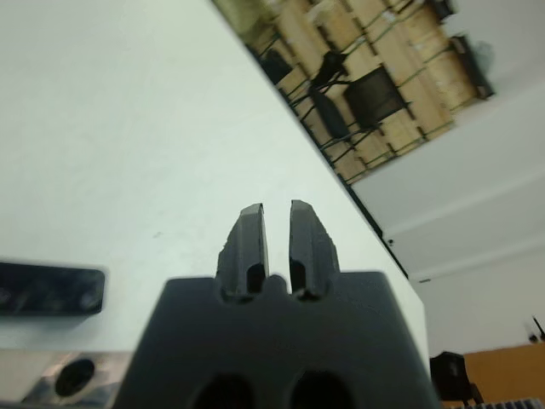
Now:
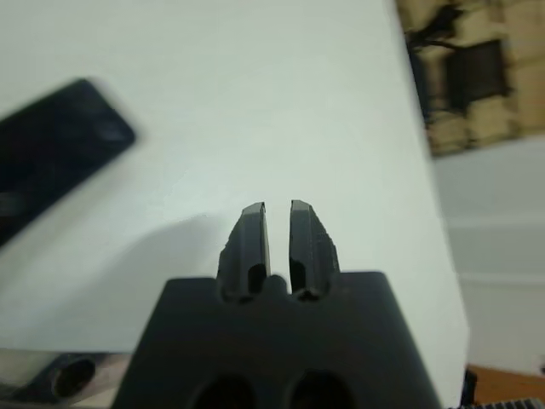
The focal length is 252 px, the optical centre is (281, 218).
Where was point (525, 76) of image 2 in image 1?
[415, 89]
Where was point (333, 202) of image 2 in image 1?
[229, 205]
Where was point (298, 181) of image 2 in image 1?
[190, 193]
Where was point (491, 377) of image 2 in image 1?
[484, 354]
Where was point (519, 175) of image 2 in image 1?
[439, 168]
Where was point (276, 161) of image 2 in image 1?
[165, 181]
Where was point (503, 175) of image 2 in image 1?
[427, 171]
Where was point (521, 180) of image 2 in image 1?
[443, 171]
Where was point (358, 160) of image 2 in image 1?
[250, 174]
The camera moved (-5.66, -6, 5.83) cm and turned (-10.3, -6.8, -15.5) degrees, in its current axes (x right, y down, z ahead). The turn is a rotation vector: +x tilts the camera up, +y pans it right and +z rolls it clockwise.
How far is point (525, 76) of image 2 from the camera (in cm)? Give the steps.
In image 1: (415, 89)
Lens distortion: too large to triangulate
Depth: about 173.9 cm
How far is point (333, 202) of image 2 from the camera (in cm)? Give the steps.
In image 1: (229, 205)
Lens distortion: small
With the camera's turn undone = (229, 205) rotated by (10.3, 6.8, 15.5) degrees = (270, 150)
Disparity in x = 270 - 333 = -63 px
Pixels from centre = 270 - 281 = -11 px
Depth = (focal length * move right - pixels from centre * move ahead) / disparity = (252 * (-5.66) - (-11) * 5.83) / (-63) = (-1426.32 - (-64.13)) / (-63) = -1362.19 / (-63) = 21.6 cm
